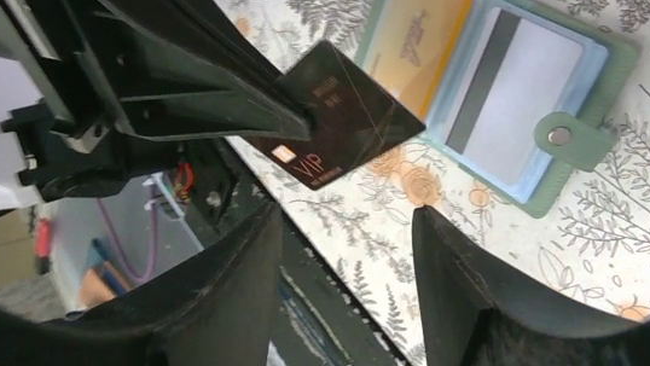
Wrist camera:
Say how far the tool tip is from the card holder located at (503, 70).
Distance from the claw tips to the card holder is estimated at 170 mm.

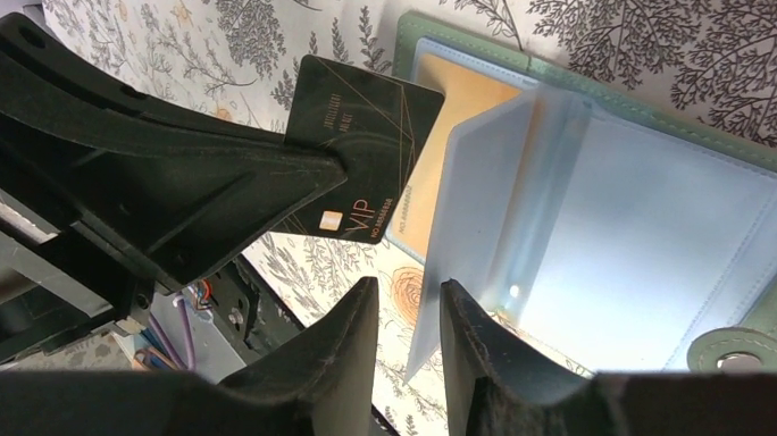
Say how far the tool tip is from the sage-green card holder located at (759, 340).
Distance from the claw tips to the sage-green card holder is estimated at 96 mm.

